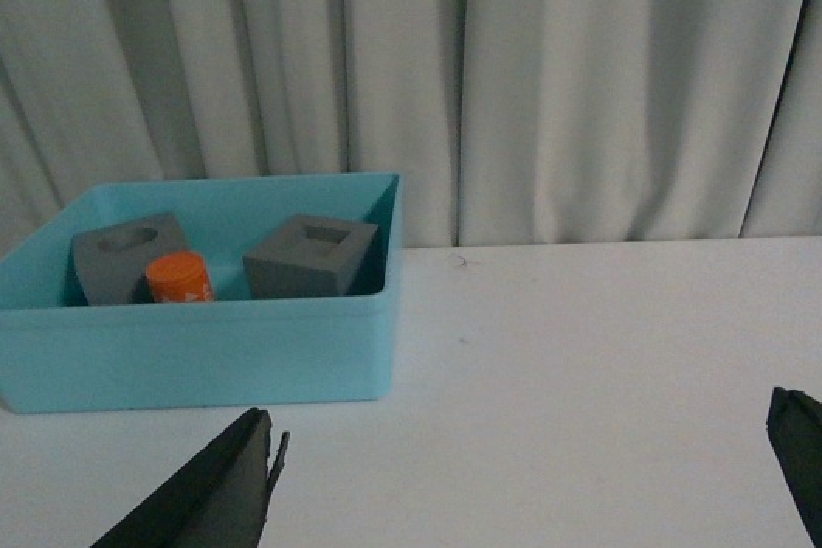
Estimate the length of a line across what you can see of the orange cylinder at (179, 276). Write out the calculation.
Physical size ≈ 4.8 cm
Edge pixels: (145, 276), (208, 276)
Apparent size = 208 - 145 = 63 px
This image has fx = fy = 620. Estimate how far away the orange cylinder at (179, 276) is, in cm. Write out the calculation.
Depth = focal length × physical size / apparent size = 620 × 4.8 / 63 = 47.2 cm
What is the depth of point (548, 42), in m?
0.576
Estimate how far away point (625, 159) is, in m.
0.662
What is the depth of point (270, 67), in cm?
58.2
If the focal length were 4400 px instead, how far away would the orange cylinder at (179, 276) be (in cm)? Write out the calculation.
Depth = focal length × physical size / apparent size = 4400 × 4.8 / 63 = 335.2 cm
